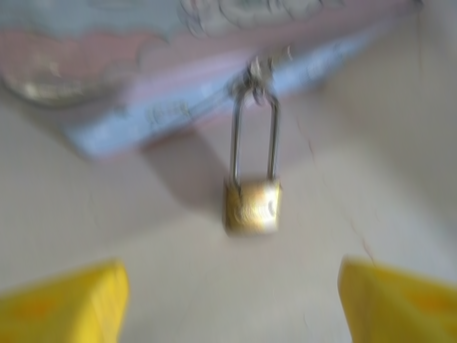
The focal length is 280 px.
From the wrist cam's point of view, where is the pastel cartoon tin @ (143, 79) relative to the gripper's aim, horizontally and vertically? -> Left by 2.8 cm / up by 5.9 cm
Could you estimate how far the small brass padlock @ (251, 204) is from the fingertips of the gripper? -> ~5.5 cm
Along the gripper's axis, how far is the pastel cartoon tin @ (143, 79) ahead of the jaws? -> ~2.0 cm
